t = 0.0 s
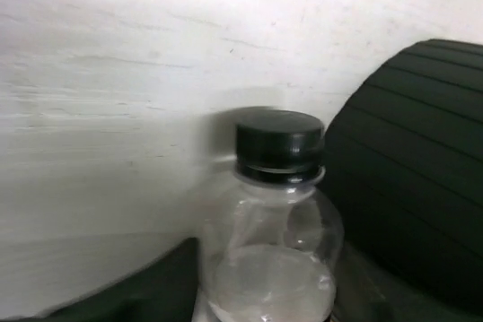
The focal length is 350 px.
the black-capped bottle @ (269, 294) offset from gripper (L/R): Right: 0.002 m
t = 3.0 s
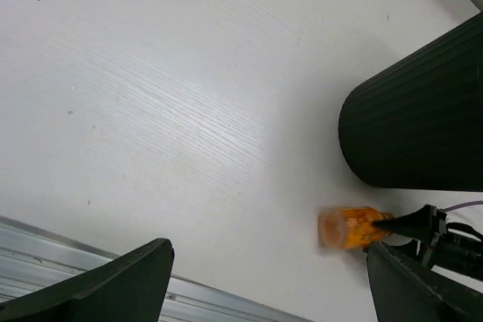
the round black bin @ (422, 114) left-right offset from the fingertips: Right: 0.166 m
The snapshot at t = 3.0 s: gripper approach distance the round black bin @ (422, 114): 0.256 m
